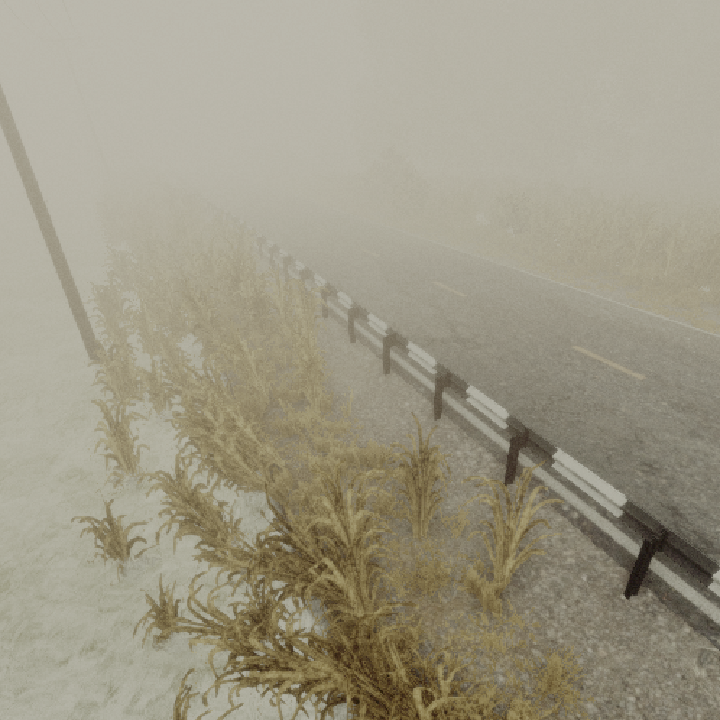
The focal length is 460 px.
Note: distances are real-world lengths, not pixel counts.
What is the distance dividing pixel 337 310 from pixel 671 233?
1189 centimetres

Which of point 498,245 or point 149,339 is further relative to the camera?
point 498,245

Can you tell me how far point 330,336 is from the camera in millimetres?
12184

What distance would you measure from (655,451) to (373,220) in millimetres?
23379

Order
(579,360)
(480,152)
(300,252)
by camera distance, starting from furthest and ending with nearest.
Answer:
(480,152), (300,252), (579,360)

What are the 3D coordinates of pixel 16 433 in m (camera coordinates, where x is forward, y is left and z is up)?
(9.77, 7.34, -1.59)

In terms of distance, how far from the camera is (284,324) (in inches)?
458

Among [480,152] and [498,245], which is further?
[480,152]

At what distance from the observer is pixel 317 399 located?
8.78 metres

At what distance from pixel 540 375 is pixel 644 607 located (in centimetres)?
508

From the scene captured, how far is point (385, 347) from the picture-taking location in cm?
977

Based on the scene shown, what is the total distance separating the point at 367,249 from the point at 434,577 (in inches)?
646

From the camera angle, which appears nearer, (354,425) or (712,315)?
(354,425)

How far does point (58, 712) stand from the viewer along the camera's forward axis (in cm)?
478

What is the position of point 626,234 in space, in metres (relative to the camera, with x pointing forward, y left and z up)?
(17.42, -9.78, 4.51)

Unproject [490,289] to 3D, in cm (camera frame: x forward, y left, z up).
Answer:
(1441, -401, 209)

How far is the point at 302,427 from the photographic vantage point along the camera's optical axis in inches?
326

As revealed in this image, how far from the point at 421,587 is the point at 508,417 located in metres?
2.89

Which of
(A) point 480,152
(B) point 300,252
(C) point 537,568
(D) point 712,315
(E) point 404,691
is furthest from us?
(A) point 480,152

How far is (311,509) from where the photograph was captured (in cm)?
622

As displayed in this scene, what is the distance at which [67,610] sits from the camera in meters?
5.92
